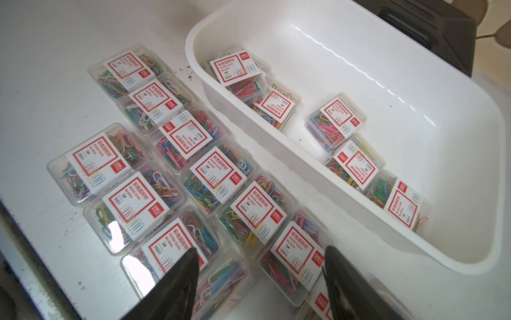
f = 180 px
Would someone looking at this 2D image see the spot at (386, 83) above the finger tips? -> yes
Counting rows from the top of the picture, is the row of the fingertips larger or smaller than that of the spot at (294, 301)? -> smaller
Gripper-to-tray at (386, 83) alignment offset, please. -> right: 204 millimetres / up: 59 millimetres
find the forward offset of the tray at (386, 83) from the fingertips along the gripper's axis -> about 248 millimetres
